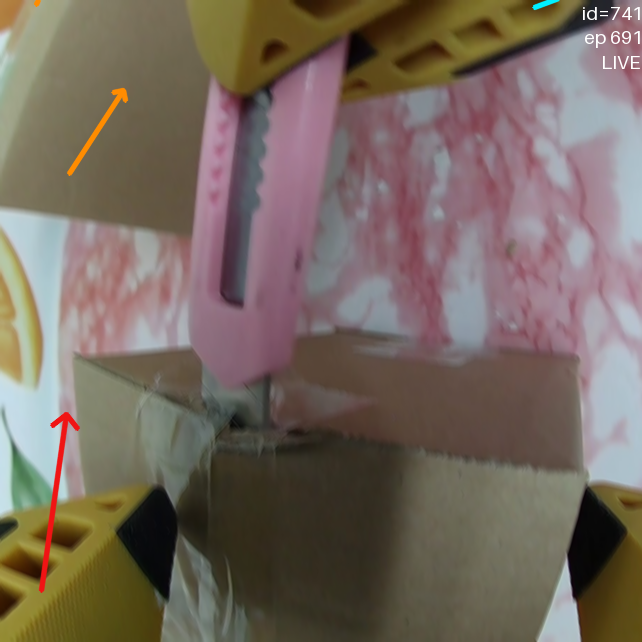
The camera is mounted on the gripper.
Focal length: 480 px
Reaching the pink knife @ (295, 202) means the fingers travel 0.6 cm to the left, 6.0 cm up and 1.1 cm forward.
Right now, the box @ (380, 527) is 1.3 cm from the gripper tips.
